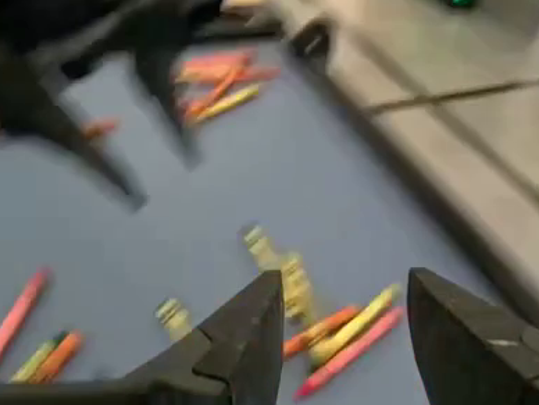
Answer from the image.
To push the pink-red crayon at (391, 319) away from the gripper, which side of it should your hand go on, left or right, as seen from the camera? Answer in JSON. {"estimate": "left"}
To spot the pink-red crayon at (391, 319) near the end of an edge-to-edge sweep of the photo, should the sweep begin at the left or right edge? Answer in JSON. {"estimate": "left"}
